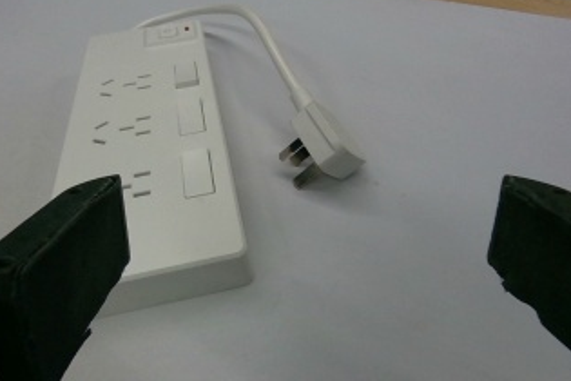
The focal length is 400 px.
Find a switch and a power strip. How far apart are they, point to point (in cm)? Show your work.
Switch: at (196, 158), depth: about 19.5 cm
Power strip: at (145, 133), depth: about 21.2 cm
Difference across the image: about 3.4 cm
Depth difference = 21.2 - 19.5 = 1.7 cm
Total distance = sqrt(difference across the image^2 + depth difference^2) = sqrt(3.4^2 + 1.7^2) = 3.8 cm
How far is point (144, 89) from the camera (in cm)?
24.1
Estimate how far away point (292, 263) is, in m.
0.179
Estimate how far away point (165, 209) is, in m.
0.175
